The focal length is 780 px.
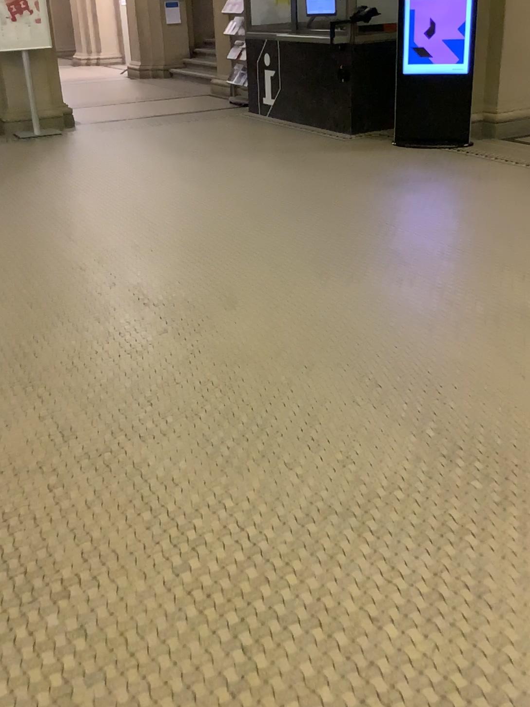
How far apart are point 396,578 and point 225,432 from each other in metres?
0.93

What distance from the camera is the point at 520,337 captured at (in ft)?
11.1

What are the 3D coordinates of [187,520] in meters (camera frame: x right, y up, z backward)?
(-0.23, -0.50, -2.34)

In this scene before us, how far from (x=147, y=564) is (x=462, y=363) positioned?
162 centimetres

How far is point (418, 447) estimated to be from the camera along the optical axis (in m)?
2.63

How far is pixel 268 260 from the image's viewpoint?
447 centimetres

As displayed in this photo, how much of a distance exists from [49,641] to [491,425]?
63.9 inches

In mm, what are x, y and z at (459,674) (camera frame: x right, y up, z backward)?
(438, -723, -1782)

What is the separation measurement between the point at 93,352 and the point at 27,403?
48cm

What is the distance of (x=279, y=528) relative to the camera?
7.49 feet

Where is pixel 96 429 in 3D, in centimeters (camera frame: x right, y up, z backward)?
(-62, -28, -285)

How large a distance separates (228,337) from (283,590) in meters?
1.64

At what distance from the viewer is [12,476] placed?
259cm

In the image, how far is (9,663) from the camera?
1867 millimetres

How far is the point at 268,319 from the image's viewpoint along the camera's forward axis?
145 inches

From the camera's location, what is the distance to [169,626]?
6.40 feet

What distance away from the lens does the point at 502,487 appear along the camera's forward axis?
2408mm

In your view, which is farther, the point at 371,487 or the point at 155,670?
the point at 371,487

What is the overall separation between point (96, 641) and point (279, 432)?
1.06 meters
